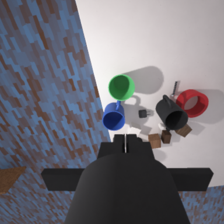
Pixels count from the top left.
Estimate depth: the cup @ column 121, row 87.
[1] 44.6 centimeters
[2] 87.0 centimeters
1
Estimate the depth separation of the spot at pixel column 211, row 143 relative to the plug @ column 143, row 113.
[1] 7.9 centimeters
[2] 54.6 centimeters
[3] 28.7 centimeters
[4] 15.1 centimeters
1
Based on this photo, what's the distance between the plug @ column 143, row 113 and the mug @ column 113, row 118?
[1] 7.4 centimeters
[2] 4.6 centimeters
[3] 2.8 centimeters
[4] 12.1 centimeters
4
How far is the bolt @ column 174, row 89 from where the picture was taken?
[1] 158.5 centimeters
[2] 82.6 centimeters
[3] 43.0 centimeters
3
What's nearer the camera in this picture, the spot at pixel column 108, row 136 or the mug @ column 113, row 118?
[1] the spot at pixel column 108, row 136
[2] the mug @ column 113, row 118
2
What's the camera depth reading for the spot at pixel column 31, row 158?
[1] 676.8 centimeters
[2] 190.7 centimeters
[3] 101.2 centimeters
[4] 359.2 centimeters
2
